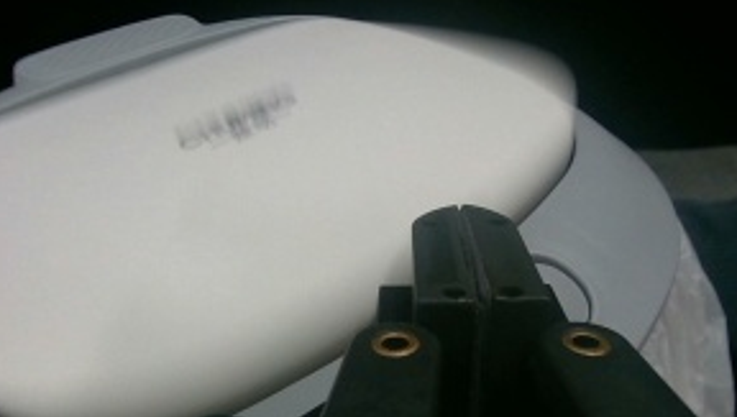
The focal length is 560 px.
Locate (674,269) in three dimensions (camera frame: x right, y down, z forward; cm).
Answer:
(7.2, 1.4, 12.5)

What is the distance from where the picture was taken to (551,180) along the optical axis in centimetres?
14.9

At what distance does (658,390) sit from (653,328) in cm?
5.5

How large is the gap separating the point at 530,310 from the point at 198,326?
0.07 metres

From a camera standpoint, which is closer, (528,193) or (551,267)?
(551,267)

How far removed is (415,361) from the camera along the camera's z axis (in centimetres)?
6.8

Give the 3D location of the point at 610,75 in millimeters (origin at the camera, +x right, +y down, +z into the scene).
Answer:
(520, -286, 1173)

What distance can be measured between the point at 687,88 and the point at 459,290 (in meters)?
1.29

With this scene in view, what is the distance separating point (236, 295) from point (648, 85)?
125.4cm

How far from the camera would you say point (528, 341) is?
0.08 meters

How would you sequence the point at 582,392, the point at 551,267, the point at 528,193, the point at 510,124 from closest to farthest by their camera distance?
1. the point at 582,392
2. the point at 551,267
3. the point at 528,193
4. the point at 510,124

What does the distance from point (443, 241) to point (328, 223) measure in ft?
0.16

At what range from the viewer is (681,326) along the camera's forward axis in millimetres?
121

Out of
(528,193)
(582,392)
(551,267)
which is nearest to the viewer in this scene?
(582,392)

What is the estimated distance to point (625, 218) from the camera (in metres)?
0.14

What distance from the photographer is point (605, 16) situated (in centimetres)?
110.5

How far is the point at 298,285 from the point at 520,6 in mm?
1143

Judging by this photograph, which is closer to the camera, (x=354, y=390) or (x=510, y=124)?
(x=354, y=390)

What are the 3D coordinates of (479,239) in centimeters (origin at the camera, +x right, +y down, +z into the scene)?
(1.9, 0.5, 9.4)

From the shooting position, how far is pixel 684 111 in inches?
46.55

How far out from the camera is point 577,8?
43.69 inches

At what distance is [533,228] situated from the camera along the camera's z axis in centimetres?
12.9

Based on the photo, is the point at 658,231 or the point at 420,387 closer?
the point at 420,387
